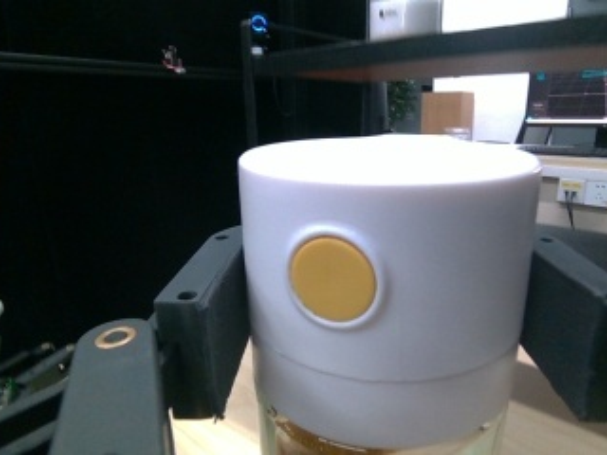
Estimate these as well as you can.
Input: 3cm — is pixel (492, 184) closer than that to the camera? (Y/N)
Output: N
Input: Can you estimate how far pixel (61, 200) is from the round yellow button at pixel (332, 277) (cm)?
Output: 134.0
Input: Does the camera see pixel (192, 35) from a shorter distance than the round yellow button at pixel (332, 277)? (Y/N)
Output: N
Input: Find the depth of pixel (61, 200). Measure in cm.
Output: 122.0
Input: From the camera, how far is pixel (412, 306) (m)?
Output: 0.066
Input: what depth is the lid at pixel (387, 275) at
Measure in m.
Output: 0.065
